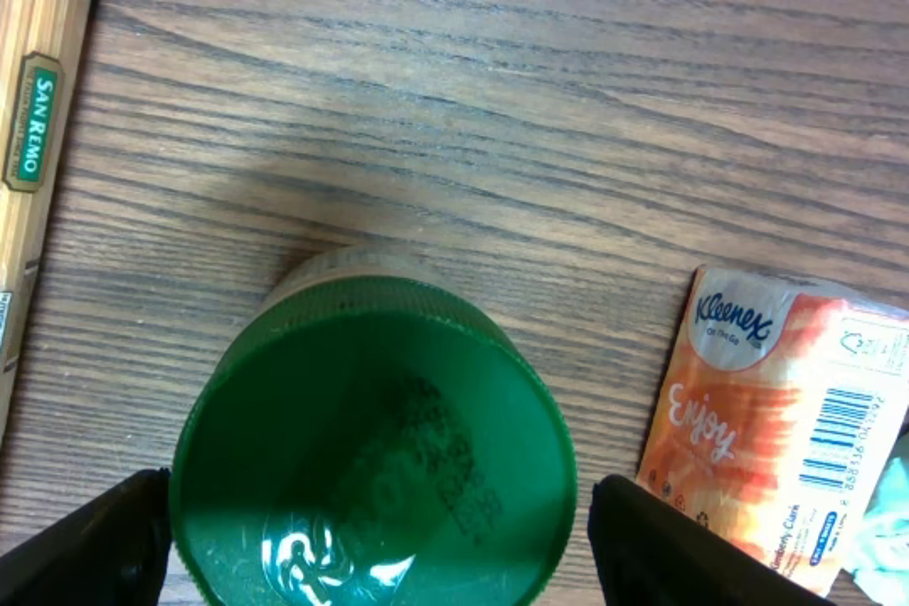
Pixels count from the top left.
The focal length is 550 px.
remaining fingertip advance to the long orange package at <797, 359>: 37 mm
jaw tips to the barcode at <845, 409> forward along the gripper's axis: 30 mm
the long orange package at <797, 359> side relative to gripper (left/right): right
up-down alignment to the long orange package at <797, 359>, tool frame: up: 7 mm
